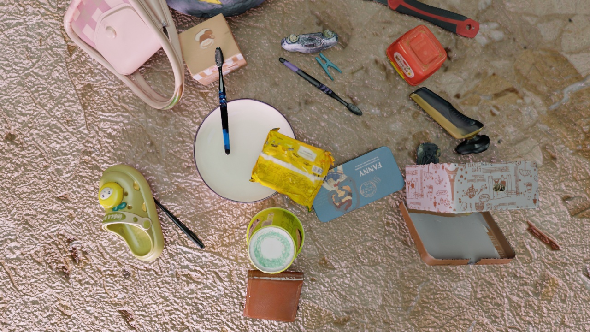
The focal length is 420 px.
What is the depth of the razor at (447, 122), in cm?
77.5
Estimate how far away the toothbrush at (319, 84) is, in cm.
79.1
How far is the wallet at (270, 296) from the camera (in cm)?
77.2
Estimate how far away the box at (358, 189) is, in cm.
77.4
